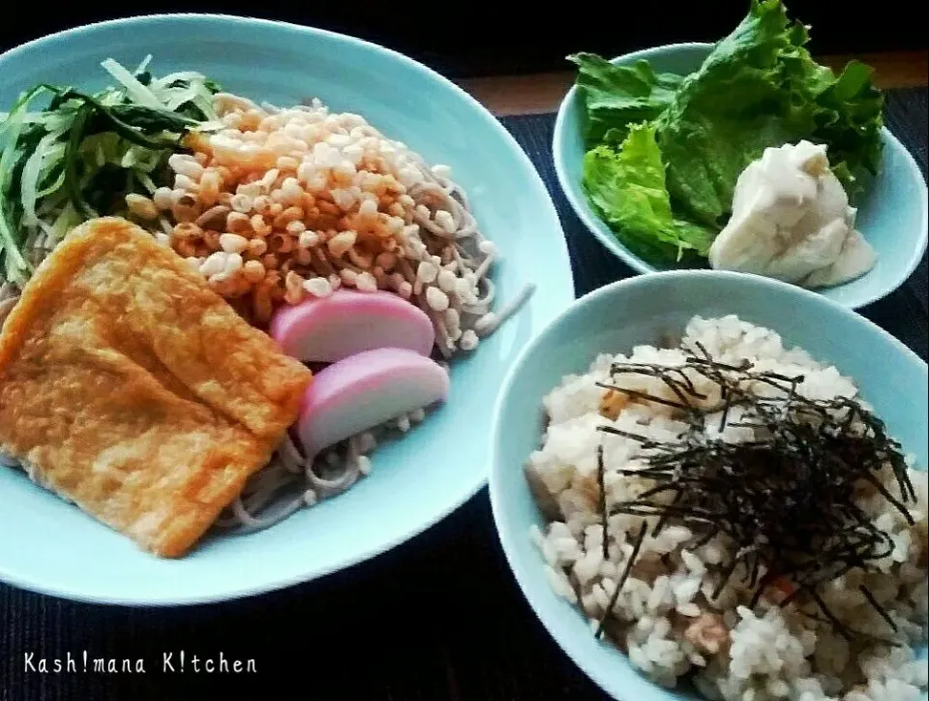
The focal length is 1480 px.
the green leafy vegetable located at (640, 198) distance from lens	20.0 in
